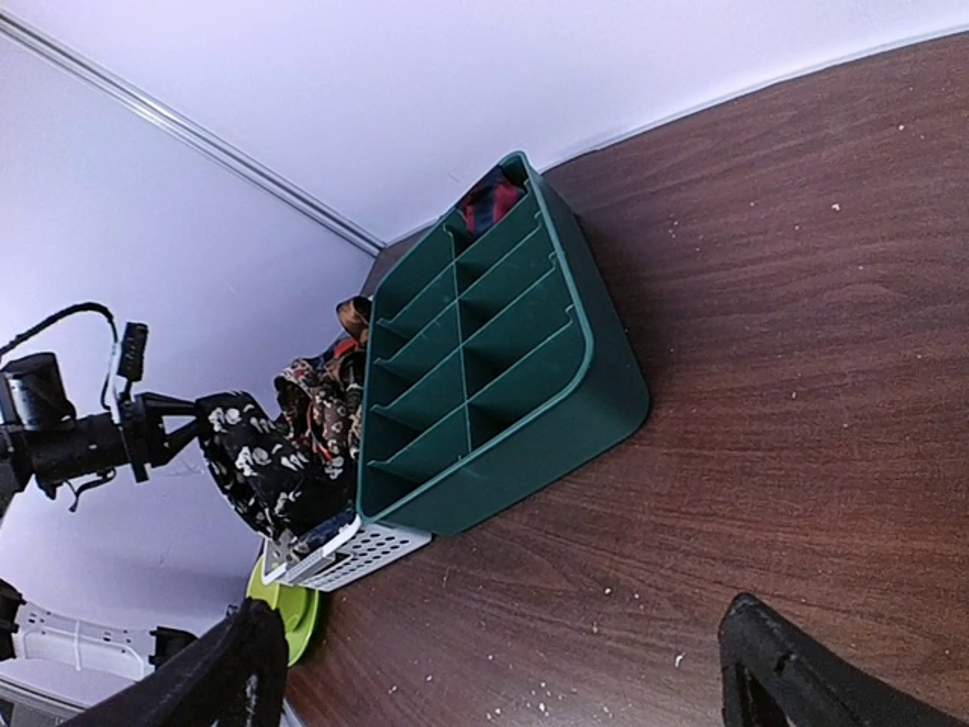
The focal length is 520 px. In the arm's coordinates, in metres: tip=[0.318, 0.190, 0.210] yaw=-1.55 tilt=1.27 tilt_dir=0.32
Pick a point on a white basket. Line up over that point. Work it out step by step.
White basket: at (335, 561)
Going straight down, the gripper lands at: (784, 658)
Gap right in the picture ~ -0.348 m
Gap up in the picture ~ 0.135 m
Picture right, in the arm's axes = (cos(yaw), sin(yaw)) = (cos(-1.55), sin(-1.55)) = (0.021, -1.000)
Picture up, in the arm's axes = (-sin(yaw), cos(yaw)) = (1.000, 0.021)
Move = gap right * picture right + gap up * picture up = -0.348 * (0.021, -1.000) + 0.135 * (1.000, 0.021) = (0.128, 0.351) m
Goal = tip + move = (0.318, 0.190) + (0.128, 0.351) = (0.446, 0.541) m
Length of the move = sqrt(0.128**2 + 0.351**2) = 0.374 m
Lined up already (within 0.02 m)? 0.374 >= 0.02, so no
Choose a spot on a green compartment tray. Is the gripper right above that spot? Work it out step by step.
Green compartment tray: at (506, 379)
Going straight down, the gripper lands at: (784, 658)
Gap right in the picture ~ -0.114 m
Gap up in the picture ~ 0.207 m
Picture right, in the arm's axes = (cos(yaw), sin(yaw)) = (cos(-1.55), sin(-1.55)) = (0.021, -1.000)
Picture up, in the arm's axes = (-sin(yaw), cos(yaw)) = (1.000, 0.021)
Move = gap right * picture right + gap up * picture up = -0.114 * (0.021, -1.000) + 0.207 * (1.000, 0.021) = (0.205, 0.118) m
Goal = tip + move = (0.318, 0.190) + (0.205, 0.118) = (0.523, 0.308) m
Length of the move = sqrt(0.205**2 + 0.118**2) = 0.237 m
Lined up (within 0.02 m)? 0.237 >= 0.02, so no
